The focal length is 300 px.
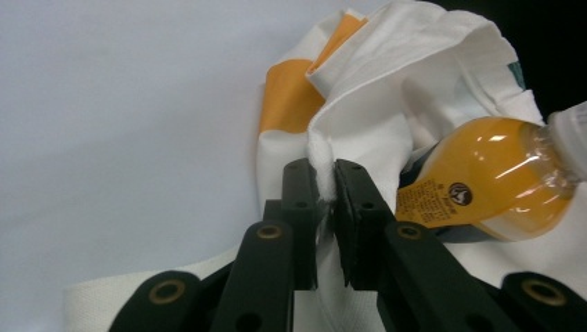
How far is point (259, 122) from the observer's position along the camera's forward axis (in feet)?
0.784

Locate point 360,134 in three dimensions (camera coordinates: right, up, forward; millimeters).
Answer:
(36, 17, 160)

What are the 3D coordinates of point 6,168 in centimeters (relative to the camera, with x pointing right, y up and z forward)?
(-15.3, -0.1, 15.9)

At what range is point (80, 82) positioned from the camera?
0.630 ft

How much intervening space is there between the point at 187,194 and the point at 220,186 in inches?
0.89

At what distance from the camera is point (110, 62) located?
0.205m

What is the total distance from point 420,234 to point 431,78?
12.1cm

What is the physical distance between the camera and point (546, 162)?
0.386 ft

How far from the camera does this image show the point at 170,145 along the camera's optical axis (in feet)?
0.661

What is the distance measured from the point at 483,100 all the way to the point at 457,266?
0.135 meters

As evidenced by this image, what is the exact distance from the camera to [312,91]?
217 millimetres

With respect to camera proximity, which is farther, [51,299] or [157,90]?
[157,90]

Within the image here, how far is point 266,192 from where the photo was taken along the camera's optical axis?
20.3 centimetres

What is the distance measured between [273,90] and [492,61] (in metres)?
0.139

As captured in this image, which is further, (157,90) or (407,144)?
(157,90)

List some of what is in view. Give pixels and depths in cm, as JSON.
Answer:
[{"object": "bottle", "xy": [486, 181], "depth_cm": 12.4}]

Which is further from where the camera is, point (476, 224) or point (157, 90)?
point (157, 90)

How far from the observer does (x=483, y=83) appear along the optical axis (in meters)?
0.159
